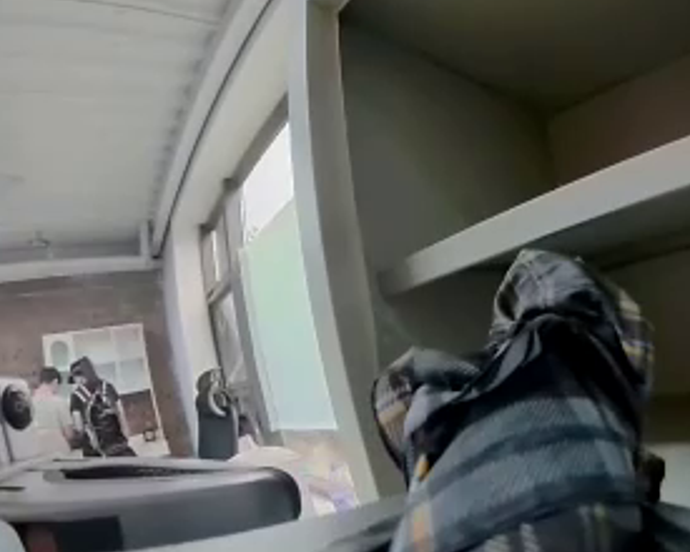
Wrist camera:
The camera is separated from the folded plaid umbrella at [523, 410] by 0.07 m.
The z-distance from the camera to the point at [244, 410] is 3.10 m.
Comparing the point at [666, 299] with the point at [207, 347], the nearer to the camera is the point at [666, 299].
